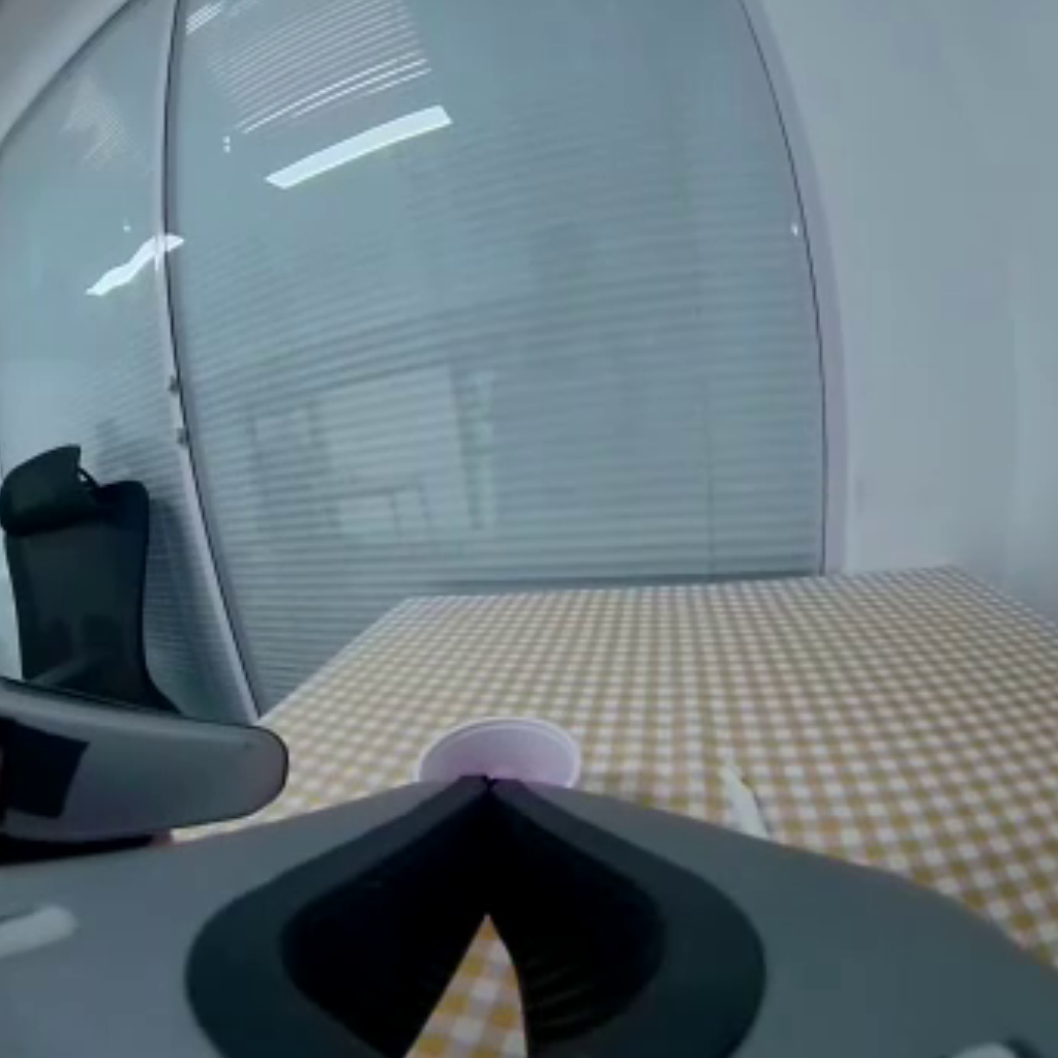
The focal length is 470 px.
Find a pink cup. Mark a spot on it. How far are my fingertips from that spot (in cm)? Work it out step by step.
Where the fingertips would meet: pixel (464, 777), depth: about 10.7 cm
Pink cup: pixel (497, 746), depth: about 22.6 cm
Forward = object depth - fingertip depth = 22.6 - 10.7 = 11.9 cm
Right of the fingertips: about 0.9 cm
Down from the fingertips: about 4.2 cm
Distance = sqrt(forward^2 + right^2 + down^2) = sqrt(11.9^2 + 0.9^2 + 4.2^2) = 12.7 cm
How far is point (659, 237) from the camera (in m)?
0.515
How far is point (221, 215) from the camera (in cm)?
68.0
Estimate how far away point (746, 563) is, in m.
0.596
